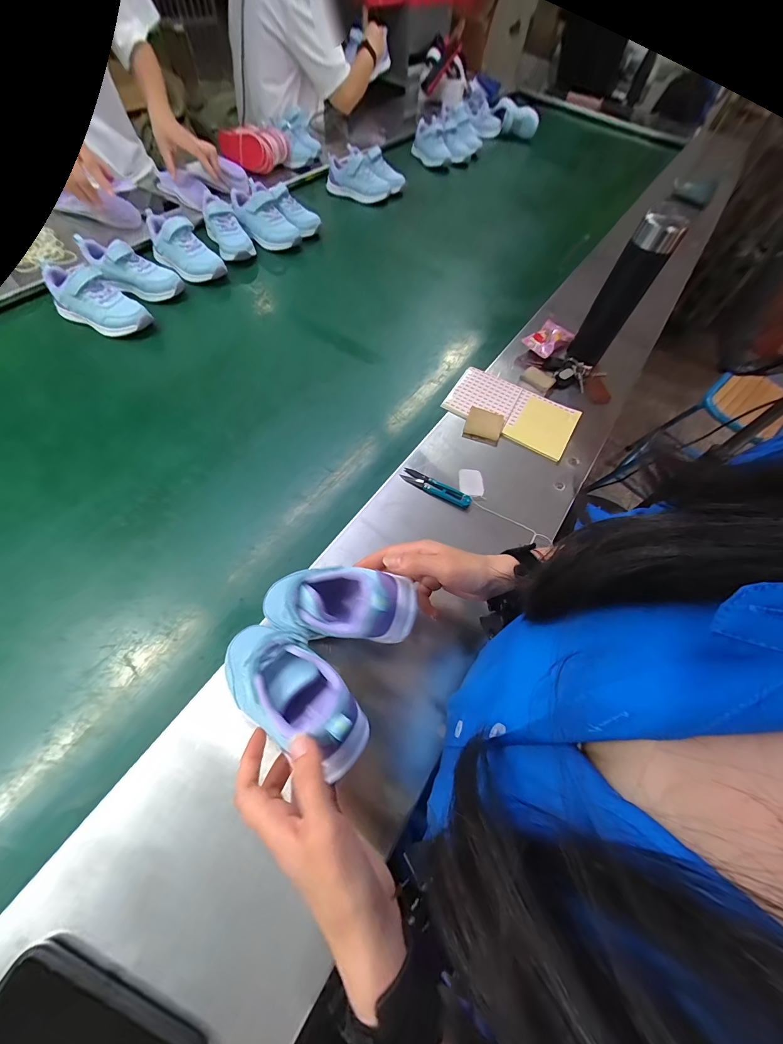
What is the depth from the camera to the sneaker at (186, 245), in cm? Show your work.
Edges: (148, 210), (208, 282)
Physical size across the line of sight ≈ 19.9 cm
Size in pixels = √((208 − 148)² + (282 − 210)²) = 94 px
Focal length ≈ 350 px
Depth = focal length × physical size / size in pixels = 350 × 19.9 / 94 = 74.1 cm
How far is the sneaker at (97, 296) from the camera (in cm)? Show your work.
Edges: (44, 265), (134, 334)
Physical size across the line of sight ≈ 20.6 cm
Size in pixels = √((134 − 44)² + (334 − 265)²) = 113 px
Depth = focal length × physical size / size in pixels = 350 × 20.6 / 113 = 63.8 cm
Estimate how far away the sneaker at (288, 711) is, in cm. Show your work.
Edges: (233, 637), (358, 758)
Physical size across the line of sight ≈ 15.2 cm
Size in pixels = √((358 − 233)² + (758 − 637)²) = 174 px
Depth = focal length × physical size / size in pixels = 350 × 15.2 / 174 = 30.6 cm
